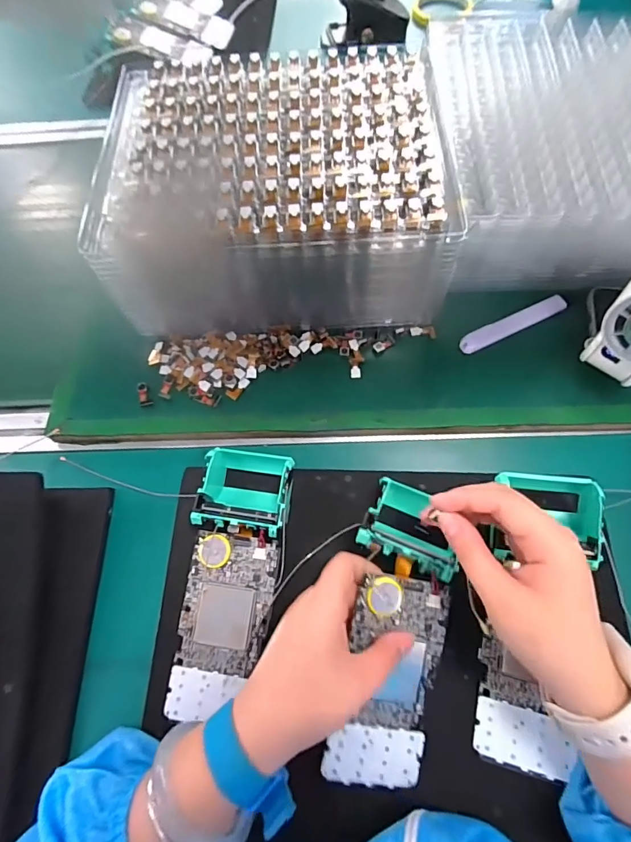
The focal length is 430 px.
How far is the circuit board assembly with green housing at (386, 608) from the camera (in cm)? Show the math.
Edges: (417, 489), (371, 787)
True size ≈ 20.4 cm
Size in the image = √((417 − 371)² + (787 − 489)²) = 302 px
Depth = focal length × true size ÷ size in the image = 430 × 20.4 ÷ 302 = 29.0 cm
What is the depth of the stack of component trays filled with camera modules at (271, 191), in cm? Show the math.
Edges: (80, 221), (465, 221)
True size ≈ 35.6 cm
Size in the image = 465 − 80 = 385 px
Depth = focal length × true size ÷ size in the image = 430 × 35.6 ÷ 385 = 39.8 cm
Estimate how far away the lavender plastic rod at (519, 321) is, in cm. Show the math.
Edges: (459, 350), (564, 300)
True size ≈ 10.7 cm
Size in the image = √((564 − 459)² + (350 − 300)²) = 116 px
Depth = focal length × true size ÷ size in the image = 430 × 10.7 ÷ 116 = 39.7 cm
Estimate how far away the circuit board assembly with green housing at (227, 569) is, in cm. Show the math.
Edges: (241, 451), (204, 720)
True size ≈ 20.0 cm
Size in the image = √((241 − 204)² + (720 − 451)²) = 272 px
Depth = focal length × true size ÷ size in the image = 430 × 20.0 ÷ 272 = 31.6 cm
